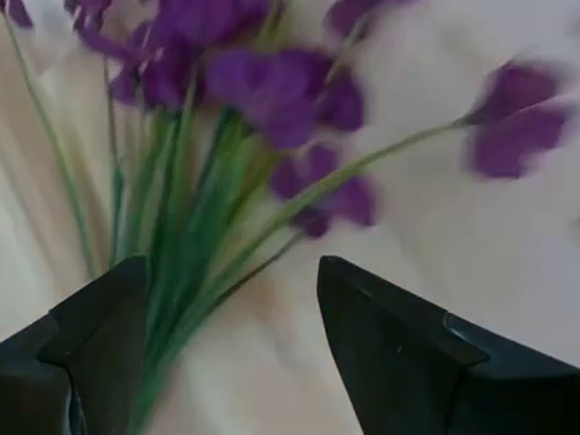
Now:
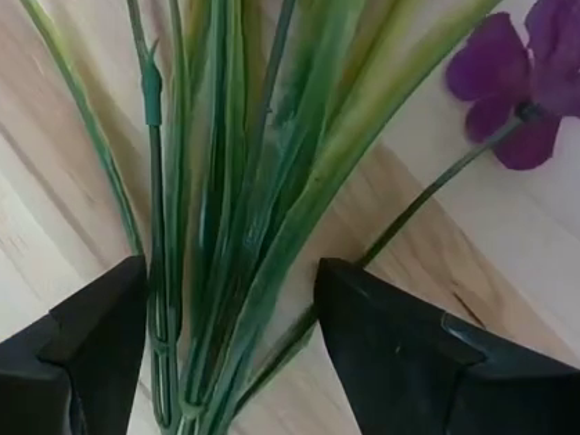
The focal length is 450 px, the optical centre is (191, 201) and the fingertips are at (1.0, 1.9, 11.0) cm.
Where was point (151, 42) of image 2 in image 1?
[121, 154]
